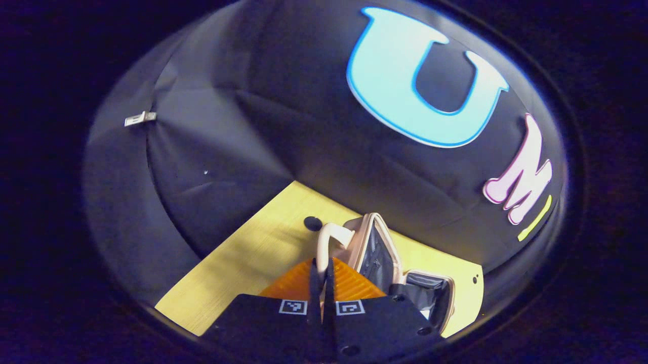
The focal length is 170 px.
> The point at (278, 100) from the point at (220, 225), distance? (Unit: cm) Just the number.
51.4
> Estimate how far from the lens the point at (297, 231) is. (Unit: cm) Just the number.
40.5
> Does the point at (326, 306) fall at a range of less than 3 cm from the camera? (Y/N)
N
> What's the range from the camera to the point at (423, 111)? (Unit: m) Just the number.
0.207
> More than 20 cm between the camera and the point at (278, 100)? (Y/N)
Y
